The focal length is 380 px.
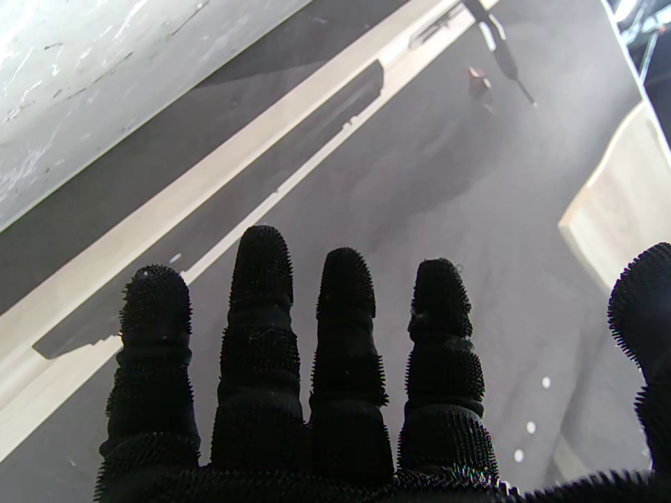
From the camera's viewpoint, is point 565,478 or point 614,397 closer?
point 565,478

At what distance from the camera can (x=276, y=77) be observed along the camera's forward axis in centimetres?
52.0

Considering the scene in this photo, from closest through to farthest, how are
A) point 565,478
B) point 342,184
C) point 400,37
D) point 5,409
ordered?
point 5,409 → point 342,184 → point 400,37 → point 565,478

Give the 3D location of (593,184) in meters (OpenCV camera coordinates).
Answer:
(0.567, -0.146, 0.831)

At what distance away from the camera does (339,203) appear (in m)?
0.550

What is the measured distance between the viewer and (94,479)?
15.10 inches

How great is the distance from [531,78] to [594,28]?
29.6 centimetres

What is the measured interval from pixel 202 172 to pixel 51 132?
175 mm

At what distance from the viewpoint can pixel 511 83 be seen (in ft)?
2.425

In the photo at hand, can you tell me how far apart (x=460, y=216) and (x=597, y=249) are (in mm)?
392

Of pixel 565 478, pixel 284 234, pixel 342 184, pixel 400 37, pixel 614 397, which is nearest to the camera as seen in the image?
pixel 284 234

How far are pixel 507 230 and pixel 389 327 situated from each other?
0.308 m

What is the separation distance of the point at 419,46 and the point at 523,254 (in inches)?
16.26

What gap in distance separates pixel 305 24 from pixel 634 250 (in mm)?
873

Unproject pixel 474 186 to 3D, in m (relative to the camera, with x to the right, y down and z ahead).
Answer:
(0.244, -0.114, 0.670)

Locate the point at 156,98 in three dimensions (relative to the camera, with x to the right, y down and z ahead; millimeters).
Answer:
(-190, -163, 408)

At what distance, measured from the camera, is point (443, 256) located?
2.049ft

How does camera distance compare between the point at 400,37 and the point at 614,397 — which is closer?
the point at 400,37

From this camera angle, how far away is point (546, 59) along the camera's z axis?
2.610 feet

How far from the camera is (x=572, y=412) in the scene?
0.724 metres

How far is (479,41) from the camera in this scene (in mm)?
710

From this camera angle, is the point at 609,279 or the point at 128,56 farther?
the point at 609,279

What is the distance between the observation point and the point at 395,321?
572 mm
